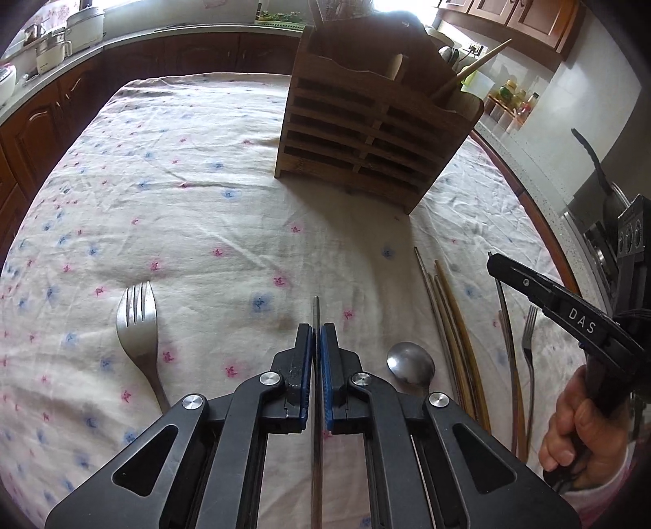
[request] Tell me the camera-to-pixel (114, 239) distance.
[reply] 0.143 metres
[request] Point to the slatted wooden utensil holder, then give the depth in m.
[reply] (366, 134), 0.175 metres
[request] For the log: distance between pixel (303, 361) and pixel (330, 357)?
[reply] 0.010 metres
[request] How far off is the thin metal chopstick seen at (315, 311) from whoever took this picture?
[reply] 0.158 metres
